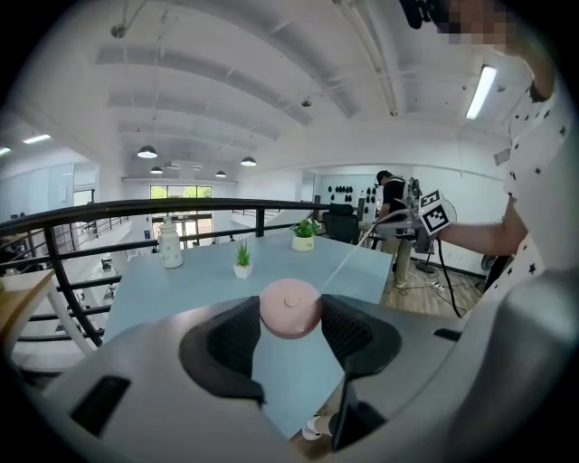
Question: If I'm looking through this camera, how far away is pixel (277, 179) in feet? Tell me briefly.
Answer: Approximately 16.3 feet.

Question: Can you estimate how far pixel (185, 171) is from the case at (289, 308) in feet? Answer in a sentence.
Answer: It comes to 22.1 feet.

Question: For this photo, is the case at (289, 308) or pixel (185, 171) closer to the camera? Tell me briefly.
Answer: Closer: the case at (289, 308)

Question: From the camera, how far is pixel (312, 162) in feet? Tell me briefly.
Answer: 13.0 feet from the camera.

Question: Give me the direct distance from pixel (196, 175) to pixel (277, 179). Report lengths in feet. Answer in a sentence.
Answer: That's roughly 11.9 feet.

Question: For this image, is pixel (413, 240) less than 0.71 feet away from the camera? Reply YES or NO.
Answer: NO

